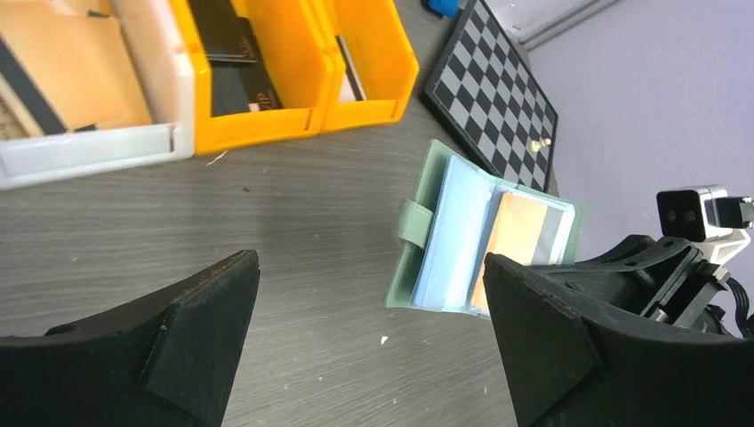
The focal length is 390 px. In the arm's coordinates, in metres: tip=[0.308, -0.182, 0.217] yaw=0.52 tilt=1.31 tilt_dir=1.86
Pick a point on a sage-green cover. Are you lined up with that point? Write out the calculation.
Sage-green cover: pixel (414, 213)
Going straight down, the gripper lands at: (202, 307)
Error right in the picture ≈ 0.059 m
Error up in the picture ≈ 0.042 m
Picture right, in the arm's axes = (cos(yaw), sin(yaw)) = (cos(0.52), sin(0.52)) = (0.868, 0.497)
Picture up, in the arm's axes = (-sin(yaw), cos(yaw)) = (-0.497, 0.868)
Move = error right × picture right + error up × picture up = 0.059 × (0.868, 0.497) + 0.042 × (-0.497, 0.868) = (0.030, 0.066) m
New position = tip + move = (0.308, -0.182) + (0.030, 0.066) = (0.338, -0.116) m
Length of the move = √(0.030² + 0.066²) = 0.072 m
Lined up (within 0.02 m)? 0.072 ≥ 0.02, so no
